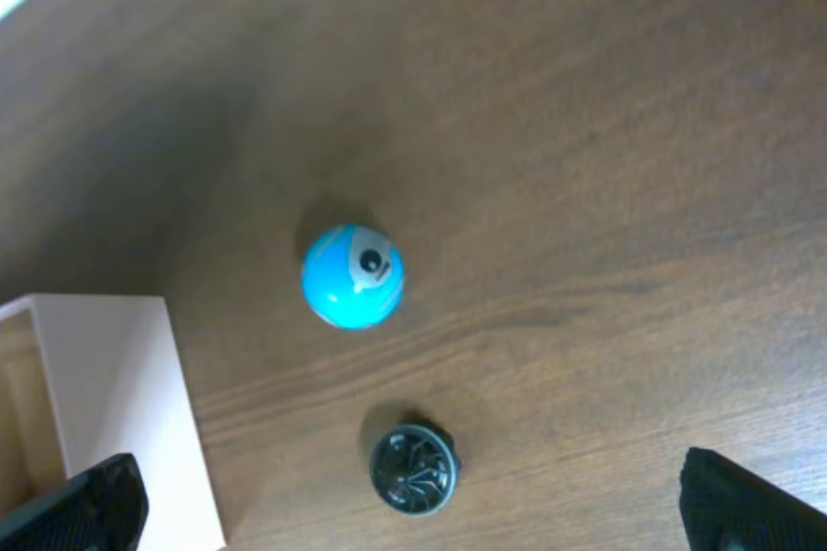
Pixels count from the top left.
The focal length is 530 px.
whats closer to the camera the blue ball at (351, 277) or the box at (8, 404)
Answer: blue ball
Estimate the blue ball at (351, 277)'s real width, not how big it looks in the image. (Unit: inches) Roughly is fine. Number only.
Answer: 2
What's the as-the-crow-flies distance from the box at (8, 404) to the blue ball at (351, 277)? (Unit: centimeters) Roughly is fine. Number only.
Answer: 36
